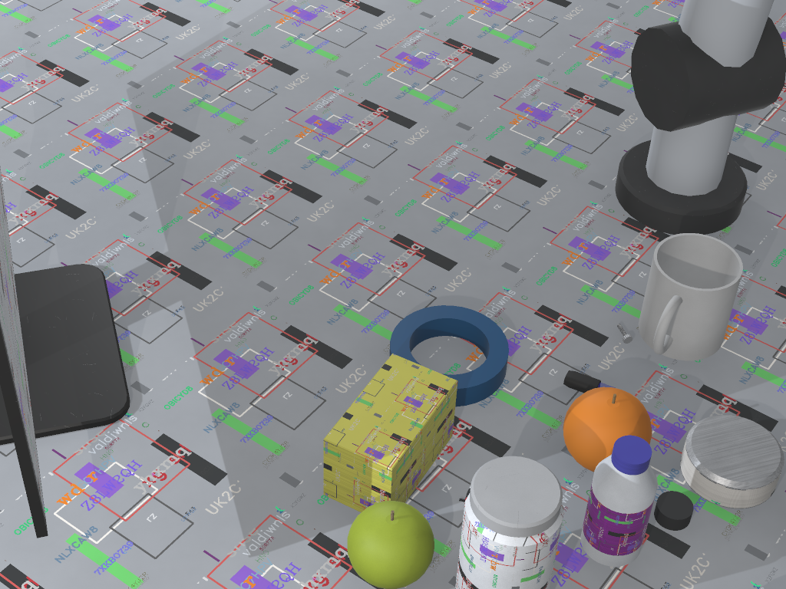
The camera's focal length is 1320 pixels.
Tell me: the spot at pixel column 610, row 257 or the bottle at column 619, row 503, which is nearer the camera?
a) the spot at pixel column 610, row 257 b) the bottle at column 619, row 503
b
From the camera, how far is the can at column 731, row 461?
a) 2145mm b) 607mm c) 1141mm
c
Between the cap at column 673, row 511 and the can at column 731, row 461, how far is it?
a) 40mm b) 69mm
b
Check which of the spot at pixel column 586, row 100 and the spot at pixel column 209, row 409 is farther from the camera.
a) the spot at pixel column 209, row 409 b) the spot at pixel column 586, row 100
b
